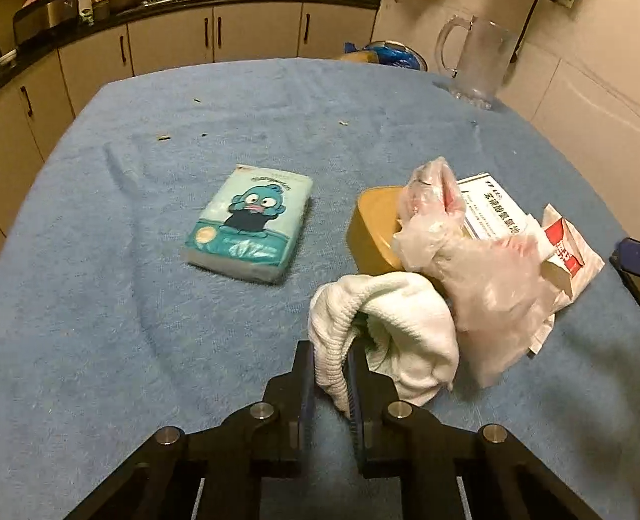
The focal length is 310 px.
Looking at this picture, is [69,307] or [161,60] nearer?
[69,307]

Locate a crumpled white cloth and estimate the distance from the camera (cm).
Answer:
[398, 322], 10.1 cm

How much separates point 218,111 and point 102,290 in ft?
0.713

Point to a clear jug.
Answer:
[476,59]

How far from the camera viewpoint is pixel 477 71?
0.380 metres

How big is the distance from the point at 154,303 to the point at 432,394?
14.2cm

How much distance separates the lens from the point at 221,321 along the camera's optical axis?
0.481ft

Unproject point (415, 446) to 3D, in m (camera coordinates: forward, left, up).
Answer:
(0.059, -0.022, -0.043)

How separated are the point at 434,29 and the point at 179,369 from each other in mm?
1116

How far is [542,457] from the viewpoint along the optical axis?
0.112 m

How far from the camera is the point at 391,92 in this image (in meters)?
0.368

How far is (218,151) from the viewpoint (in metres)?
0.235

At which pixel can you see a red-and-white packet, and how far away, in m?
(566, 250), 0.170 m

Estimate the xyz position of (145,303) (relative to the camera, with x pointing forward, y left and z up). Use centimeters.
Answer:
(14.6, 9.4, -2.3)

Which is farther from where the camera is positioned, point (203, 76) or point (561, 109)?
point (561, 109)

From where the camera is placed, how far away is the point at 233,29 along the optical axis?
0.984 metres

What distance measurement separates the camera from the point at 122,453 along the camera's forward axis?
97 mm

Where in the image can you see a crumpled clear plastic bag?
(474, 257)

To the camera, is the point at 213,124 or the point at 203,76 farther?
the point at 203,76

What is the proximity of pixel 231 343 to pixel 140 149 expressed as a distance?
20.3 cm

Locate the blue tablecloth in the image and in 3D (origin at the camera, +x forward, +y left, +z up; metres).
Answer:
(132,338), at (0.133, 0.096, -0.039)

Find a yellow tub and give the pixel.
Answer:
(376,227)

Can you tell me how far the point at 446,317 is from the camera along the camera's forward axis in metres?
0.100
